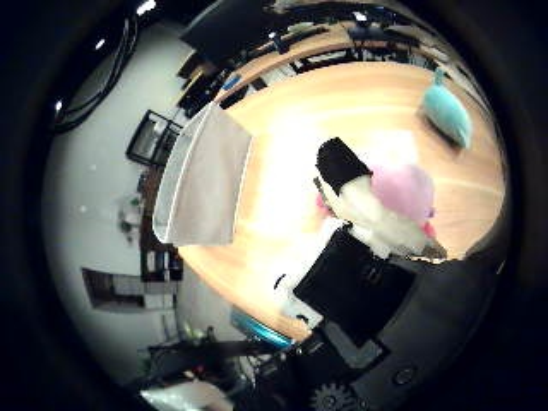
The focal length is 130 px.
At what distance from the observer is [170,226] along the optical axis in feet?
0.630

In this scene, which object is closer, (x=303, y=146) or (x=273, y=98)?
(x=303, y=146)

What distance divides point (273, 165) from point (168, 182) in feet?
1.161

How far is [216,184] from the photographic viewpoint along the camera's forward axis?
274 mm

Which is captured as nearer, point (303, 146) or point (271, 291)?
point (271, 291)

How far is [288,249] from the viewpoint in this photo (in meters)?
0.230

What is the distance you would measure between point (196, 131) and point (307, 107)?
1.200 feet

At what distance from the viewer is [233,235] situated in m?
0.317

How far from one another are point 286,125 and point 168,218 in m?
0.466

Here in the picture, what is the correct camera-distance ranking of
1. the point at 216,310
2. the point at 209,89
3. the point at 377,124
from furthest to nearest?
the point at 209,89 → the point at 216,310 → the point at 377,124

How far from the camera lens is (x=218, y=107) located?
0.260 m

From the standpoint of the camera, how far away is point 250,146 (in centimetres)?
36.4

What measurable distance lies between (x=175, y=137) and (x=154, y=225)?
2686 millimetres

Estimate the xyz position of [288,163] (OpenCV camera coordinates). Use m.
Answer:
(0.035, -0.084, 0.278)

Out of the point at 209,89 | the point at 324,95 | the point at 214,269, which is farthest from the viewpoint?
the point at 209,89

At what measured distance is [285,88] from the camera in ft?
1.200

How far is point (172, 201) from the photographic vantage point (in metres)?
0.370

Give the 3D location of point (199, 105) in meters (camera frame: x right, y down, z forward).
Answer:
(-1.431, -1.895, 1.939)

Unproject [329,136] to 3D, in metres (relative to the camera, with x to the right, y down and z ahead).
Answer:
(0.118, -0.135, 0.236)

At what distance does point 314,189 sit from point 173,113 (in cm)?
335.6

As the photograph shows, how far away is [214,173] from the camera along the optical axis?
0.269 metres

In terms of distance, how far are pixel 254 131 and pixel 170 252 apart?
2.696 meters

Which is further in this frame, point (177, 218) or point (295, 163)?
point (295, 163)
